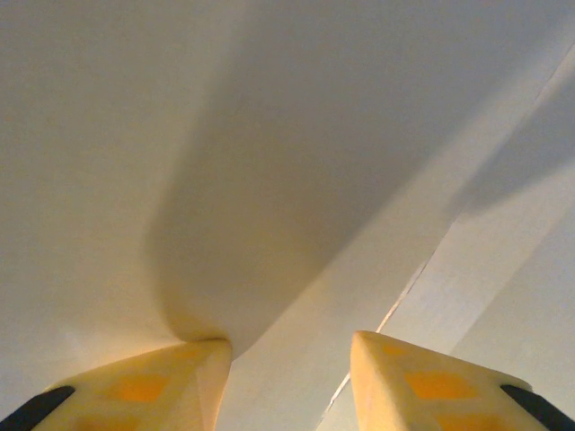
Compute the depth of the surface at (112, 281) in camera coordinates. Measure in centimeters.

6.7 cm

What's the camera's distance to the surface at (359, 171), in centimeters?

7.6 cm

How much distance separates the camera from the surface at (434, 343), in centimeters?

13.1 cm

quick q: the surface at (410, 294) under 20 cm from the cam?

yes

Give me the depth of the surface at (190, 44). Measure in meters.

0.050 m

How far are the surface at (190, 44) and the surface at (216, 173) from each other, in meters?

0.022 m

